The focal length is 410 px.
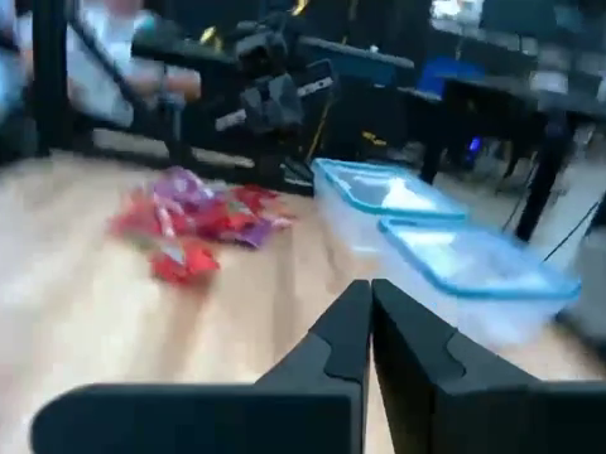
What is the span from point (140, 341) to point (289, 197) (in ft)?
1.153

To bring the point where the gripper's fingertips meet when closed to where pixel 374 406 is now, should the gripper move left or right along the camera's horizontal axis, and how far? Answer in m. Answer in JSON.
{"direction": "right", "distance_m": 0.034}

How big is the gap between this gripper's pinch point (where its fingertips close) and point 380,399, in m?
0.226

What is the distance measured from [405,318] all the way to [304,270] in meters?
0.374

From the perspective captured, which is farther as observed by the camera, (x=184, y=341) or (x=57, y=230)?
(x=57, y=230)

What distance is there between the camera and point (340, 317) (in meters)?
0.079

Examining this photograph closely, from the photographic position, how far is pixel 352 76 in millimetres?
552

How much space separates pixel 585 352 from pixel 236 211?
0.413m

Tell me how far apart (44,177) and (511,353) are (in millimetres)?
610

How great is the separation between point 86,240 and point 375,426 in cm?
34.8

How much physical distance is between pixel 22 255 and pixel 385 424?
368 millimetres

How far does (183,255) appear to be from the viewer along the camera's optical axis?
0.444 meters

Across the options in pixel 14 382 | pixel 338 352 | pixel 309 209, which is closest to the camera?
pixel 338 352

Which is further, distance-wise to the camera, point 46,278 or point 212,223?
point 212,223

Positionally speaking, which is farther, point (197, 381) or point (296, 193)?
point (296, 193)

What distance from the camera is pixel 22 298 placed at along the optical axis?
355mm

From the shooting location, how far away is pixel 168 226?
0.487 m

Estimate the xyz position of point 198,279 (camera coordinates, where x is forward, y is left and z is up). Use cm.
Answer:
(40.9, 10.1, -5.2)

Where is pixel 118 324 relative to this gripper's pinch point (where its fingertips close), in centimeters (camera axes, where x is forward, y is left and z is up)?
(23.3, 16.8, -6.0)

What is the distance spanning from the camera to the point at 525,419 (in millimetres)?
36

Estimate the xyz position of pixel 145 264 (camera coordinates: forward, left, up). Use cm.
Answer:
(42.2, 15.7, -3.8)

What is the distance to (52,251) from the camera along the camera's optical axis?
420 millimetres

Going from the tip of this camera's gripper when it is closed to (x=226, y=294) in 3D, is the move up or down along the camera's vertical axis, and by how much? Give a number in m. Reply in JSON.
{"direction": "down", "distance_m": 0.045}

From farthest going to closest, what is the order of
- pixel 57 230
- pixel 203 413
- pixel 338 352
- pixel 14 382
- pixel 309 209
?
pixel 309 209
pixel 57 230
pixel 14 382
pixel 338 352
pixel 203 413

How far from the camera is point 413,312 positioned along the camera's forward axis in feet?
0.266

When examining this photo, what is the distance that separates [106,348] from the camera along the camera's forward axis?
0.316 meters

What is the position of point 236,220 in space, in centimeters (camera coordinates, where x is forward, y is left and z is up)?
(50.4, 7.9, 0.8)
